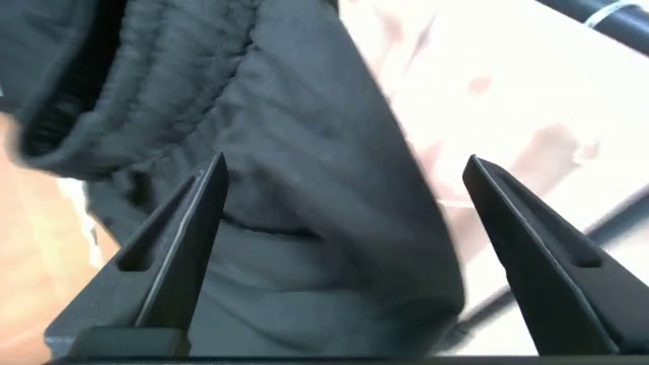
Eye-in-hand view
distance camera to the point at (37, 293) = 101.9 cm
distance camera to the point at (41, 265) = 107.9 cm
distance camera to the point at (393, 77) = 85.3 cm
